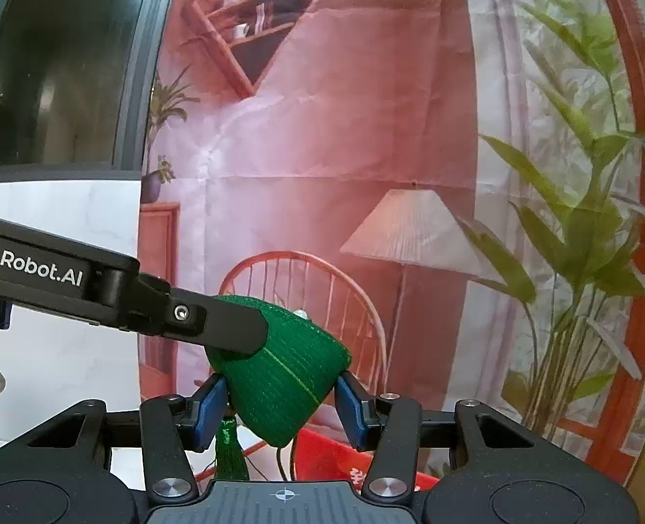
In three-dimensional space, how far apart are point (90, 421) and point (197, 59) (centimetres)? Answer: 96.3 centimeters
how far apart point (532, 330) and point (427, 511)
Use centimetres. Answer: 53.6 centimeters
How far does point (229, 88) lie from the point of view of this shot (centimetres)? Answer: 75.5 centimeters
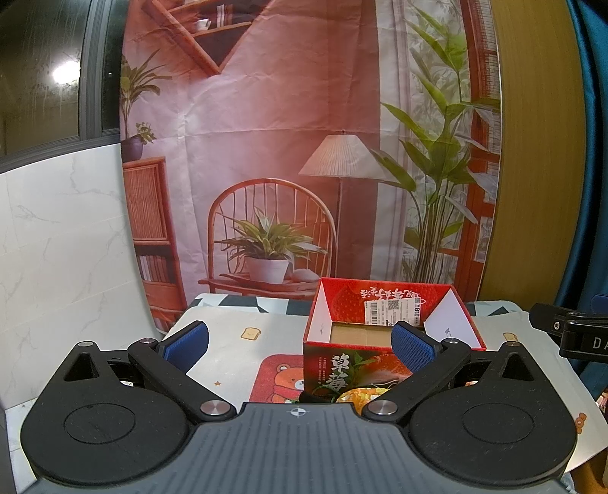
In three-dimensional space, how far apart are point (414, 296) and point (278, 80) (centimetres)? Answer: 65.8 centimeters
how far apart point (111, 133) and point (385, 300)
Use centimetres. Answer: 129.2 centimeters
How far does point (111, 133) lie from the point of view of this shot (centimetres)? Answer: 99.7 centimeters
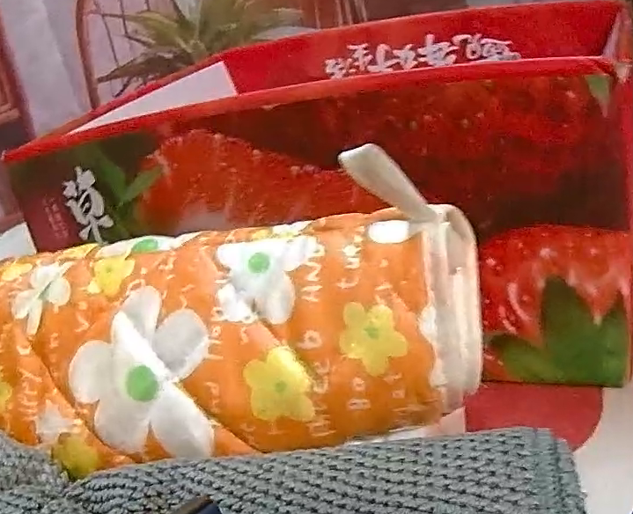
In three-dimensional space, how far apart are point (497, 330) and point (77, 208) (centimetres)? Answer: 20.9 centimeters
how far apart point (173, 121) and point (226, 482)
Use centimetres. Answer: 16.6 centimeters
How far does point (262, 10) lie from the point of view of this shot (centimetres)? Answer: 72.3 centimeters
